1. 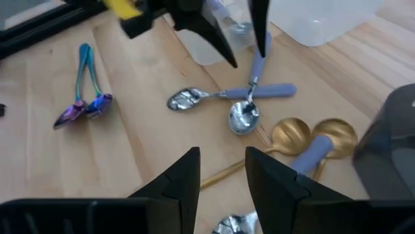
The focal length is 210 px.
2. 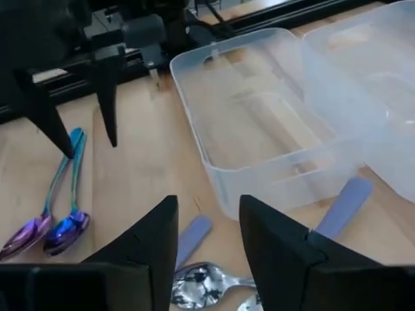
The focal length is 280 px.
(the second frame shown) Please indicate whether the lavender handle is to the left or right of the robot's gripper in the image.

Right.

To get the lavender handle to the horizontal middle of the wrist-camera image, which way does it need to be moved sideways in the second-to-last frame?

Left.

